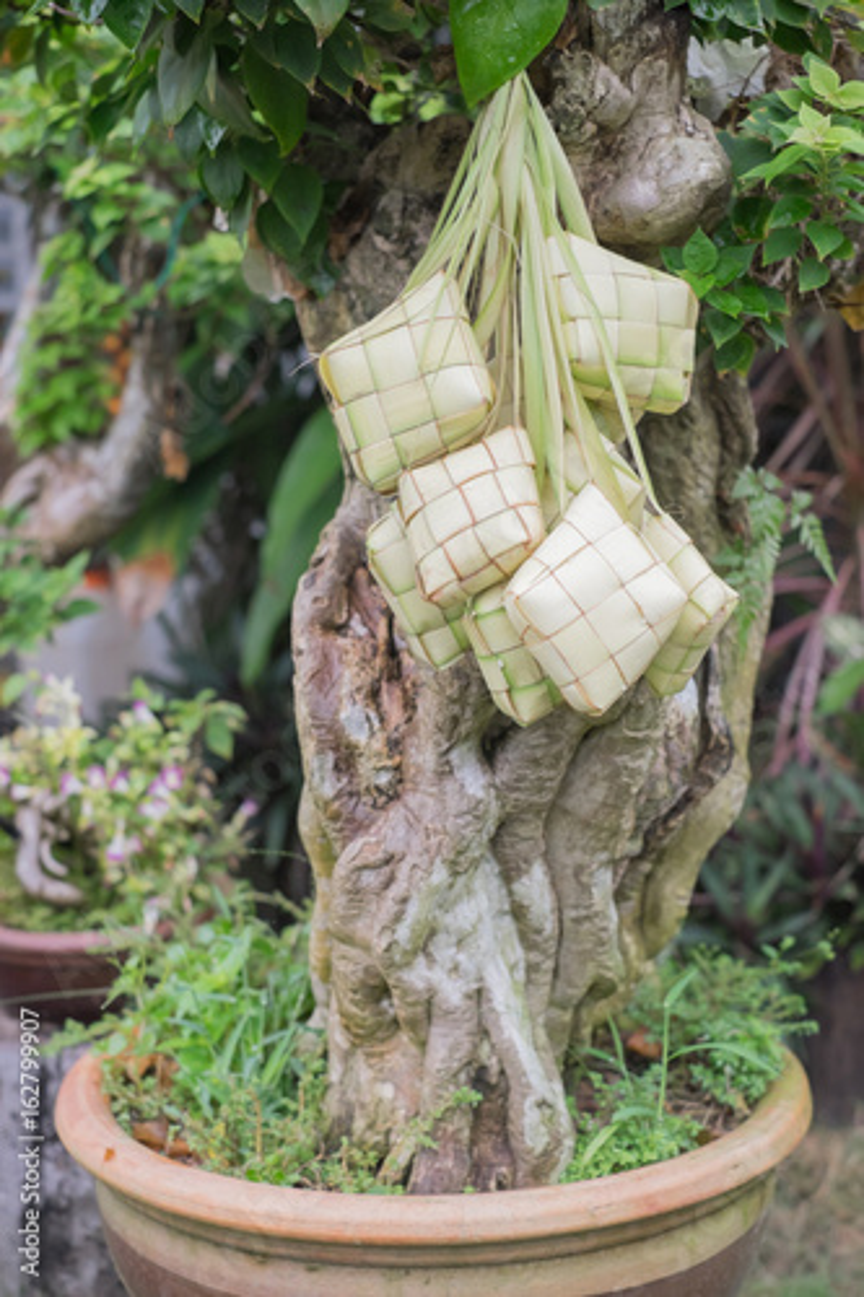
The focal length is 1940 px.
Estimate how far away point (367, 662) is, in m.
1.210
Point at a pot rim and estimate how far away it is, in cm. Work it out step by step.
Location: (424, 1210)
Endpoints: (97, 1178), (803, 1137)
Size in the image = √((803 - 97)² + (1178 - 1137)²) = 707 px
Physical size ≈ 40.0 cm
Distance from the camera = focal length · physical size / size in the image = 1940 · 40.0 / 707 = 109.8 cm
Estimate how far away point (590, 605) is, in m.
0.946
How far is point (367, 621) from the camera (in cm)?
122.3
